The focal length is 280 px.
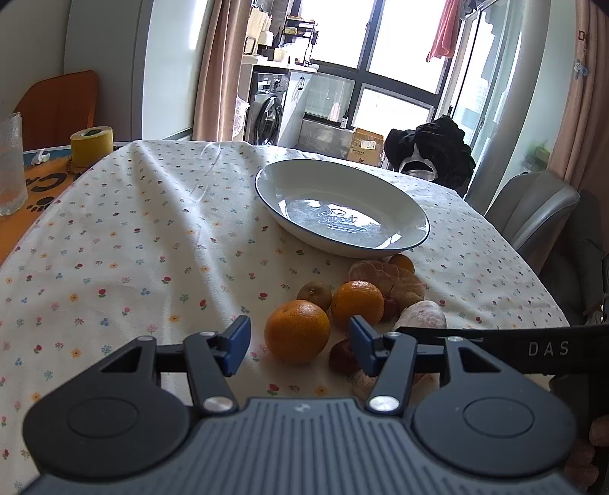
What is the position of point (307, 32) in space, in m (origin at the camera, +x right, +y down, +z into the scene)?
(0.065, -2.128, 2.111)

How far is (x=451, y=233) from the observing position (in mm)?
390

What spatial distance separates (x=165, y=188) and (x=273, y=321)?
0.225m

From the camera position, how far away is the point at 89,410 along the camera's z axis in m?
0.045

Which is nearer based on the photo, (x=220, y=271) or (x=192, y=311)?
(x=192, y=311)

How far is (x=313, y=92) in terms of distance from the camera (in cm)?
255.4

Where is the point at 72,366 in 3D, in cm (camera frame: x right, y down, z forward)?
(-15.2, 7.5, 13.0)

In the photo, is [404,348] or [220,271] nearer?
[404,348]

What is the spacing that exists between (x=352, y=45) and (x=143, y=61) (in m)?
2.338

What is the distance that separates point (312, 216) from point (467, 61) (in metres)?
2.273

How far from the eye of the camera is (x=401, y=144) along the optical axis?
46.27 inches

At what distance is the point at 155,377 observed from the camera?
7.1 cm

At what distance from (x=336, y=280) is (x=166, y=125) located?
3.272 feet

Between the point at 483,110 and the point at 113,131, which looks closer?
the point at 113,131

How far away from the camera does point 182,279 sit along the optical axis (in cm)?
21.3

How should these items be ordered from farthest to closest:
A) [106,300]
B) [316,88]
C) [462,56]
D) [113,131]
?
[316,88] > [462,56] > [113,131] > [106,300]

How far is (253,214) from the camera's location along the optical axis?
0.316 meters

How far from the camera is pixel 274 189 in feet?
1.073

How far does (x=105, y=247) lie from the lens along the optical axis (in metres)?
0.220

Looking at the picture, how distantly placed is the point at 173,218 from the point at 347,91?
9.229 ft

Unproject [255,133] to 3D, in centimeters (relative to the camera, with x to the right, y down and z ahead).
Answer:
(-29.4, -77.8, 170.6)

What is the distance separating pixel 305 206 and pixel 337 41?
2.797 m

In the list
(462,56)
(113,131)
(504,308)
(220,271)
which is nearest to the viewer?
(220,271)
